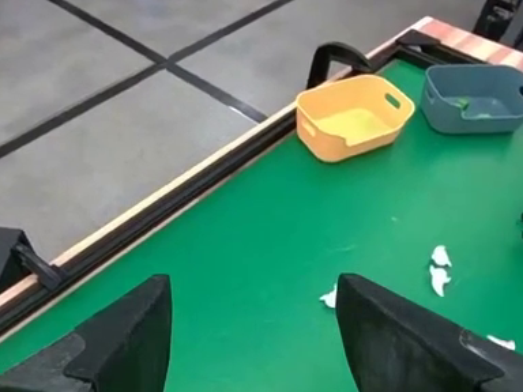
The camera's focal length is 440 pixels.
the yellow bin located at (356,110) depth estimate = 69.8 centimetres
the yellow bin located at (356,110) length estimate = 17.5 centimetres
